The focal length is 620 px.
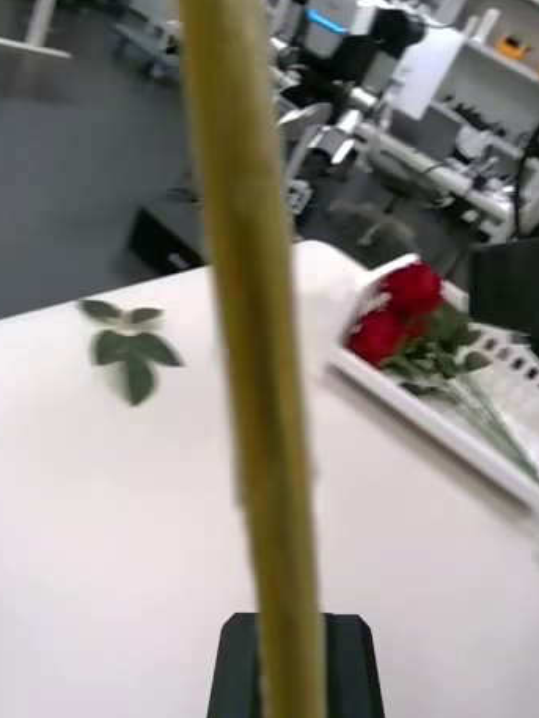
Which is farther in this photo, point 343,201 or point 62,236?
point 343,201

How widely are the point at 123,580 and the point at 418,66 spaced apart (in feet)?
9.617

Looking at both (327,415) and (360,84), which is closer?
(327,415)

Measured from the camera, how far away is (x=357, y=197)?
15.302 ft

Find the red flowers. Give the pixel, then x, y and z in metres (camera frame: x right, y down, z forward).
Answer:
[401, 311], at (0.179, -0.065, 0.826)

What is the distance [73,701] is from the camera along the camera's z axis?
0.364 metres

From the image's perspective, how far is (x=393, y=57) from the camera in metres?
2.070

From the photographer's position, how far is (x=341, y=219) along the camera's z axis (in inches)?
165.09

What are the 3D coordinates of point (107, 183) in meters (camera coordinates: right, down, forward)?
(-0.781, -0.856, 2.979)

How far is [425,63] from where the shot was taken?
2.786 meters

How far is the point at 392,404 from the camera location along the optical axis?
0.758 m

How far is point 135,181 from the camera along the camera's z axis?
3.142 m

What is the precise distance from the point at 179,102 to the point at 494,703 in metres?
4.939

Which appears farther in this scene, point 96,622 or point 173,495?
point 173,495

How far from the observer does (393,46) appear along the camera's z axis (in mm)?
2049

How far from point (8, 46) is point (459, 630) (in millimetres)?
4556

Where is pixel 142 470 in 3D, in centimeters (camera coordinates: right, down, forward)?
(-10.5, 9.2, 52.6)

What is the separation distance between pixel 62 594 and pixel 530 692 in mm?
387
